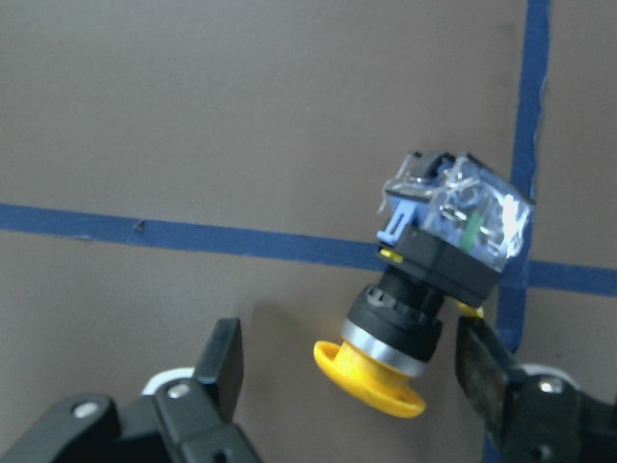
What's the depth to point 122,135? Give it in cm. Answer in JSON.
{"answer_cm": 16.9}
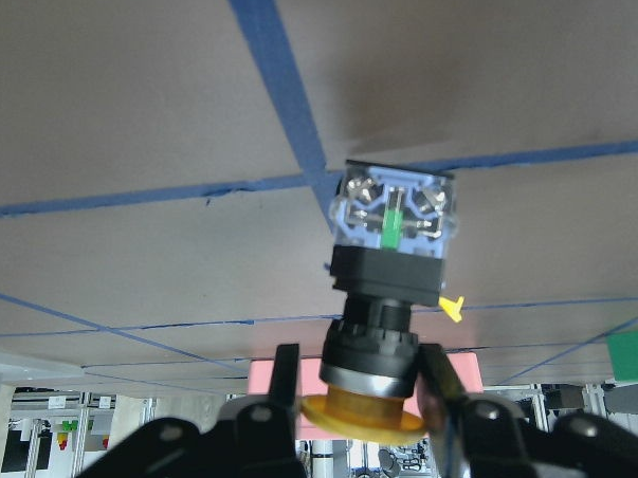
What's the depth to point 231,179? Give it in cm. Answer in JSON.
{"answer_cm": 18.2}
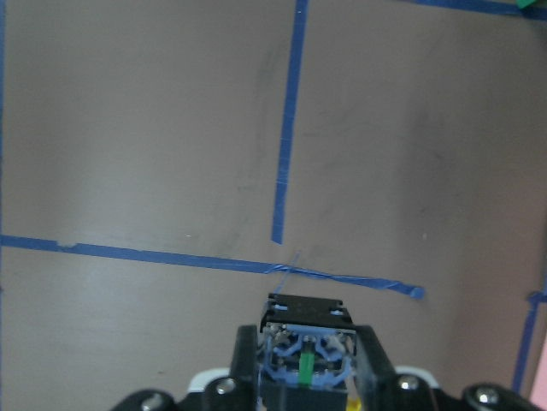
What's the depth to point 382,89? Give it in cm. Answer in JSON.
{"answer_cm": 32.8}
